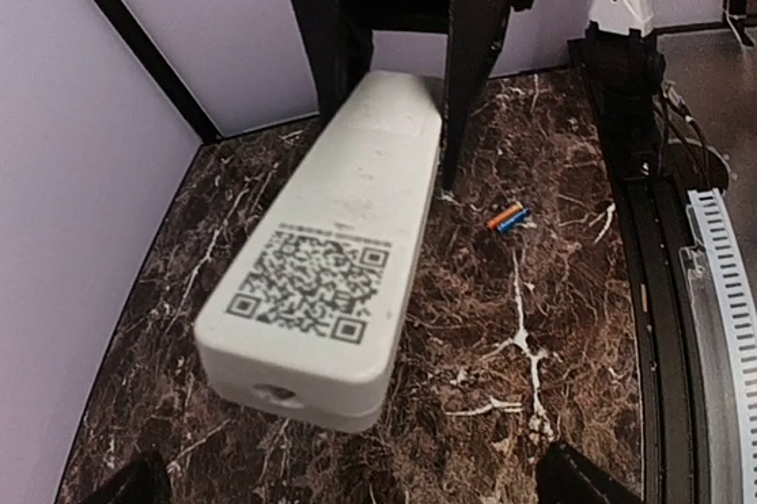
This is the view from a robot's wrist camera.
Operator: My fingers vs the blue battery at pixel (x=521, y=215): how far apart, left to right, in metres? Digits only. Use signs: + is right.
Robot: +0.190
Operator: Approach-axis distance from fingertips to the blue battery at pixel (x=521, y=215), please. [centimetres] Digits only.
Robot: 39.4
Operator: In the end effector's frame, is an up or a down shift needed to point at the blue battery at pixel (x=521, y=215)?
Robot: down
